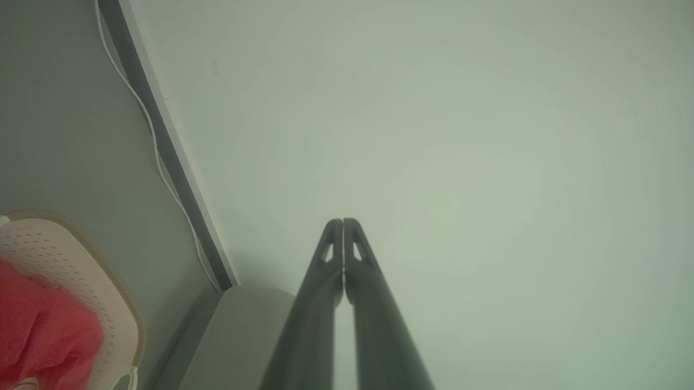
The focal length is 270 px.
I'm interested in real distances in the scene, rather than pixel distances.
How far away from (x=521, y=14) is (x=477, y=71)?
0.13 meters

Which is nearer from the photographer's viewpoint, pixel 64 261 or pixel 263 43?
pixel 64 261

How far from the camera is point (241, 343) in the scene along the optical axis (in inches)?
24.73

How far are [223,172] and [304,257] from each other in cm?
35.3

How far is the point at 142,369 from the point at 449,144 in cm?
88.7

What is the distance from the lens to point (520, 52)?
0.54m

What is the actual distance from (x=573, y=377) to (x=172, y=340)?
149.2cm

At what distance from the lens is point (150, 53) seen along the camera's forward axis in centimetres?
57.2

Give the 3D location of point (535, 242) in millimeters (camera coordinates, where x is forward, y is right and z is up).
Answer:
(772, 554, -108)

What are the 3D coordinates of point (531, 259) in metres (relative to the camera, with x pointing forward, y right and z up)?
(0.803, 0.562, -0.165)

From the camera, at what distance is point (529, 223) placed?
748 mm

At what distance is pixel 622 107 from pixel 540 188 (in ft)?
0.82

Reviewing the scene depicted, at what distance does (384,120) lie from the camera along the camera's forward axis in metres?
0.63

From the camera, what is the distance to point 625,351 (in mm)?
951

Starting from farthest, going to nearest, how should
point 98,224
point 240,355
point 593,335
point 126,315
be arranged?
1. point 593,335
2. point 240,355
3. point 98,224
4. point 126,315

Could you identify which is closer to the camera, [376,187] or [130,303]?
[130,303]

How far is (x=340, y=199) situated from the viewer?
2.431ft

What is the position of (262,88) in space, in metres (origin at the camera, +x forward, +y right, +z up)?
(0.603, -0.195, 0.270)

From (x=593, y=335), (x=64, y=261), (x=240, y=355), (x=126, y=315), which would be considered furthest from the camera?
(x=593, y=335)

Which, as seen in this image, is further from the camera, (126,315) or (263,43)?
(263,43)

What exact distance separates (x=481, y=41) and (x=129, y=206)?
84.1 centimetres

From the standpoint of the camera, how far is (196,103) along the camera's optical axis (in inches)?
24.71

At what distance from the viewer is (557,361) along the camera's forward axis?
991mm
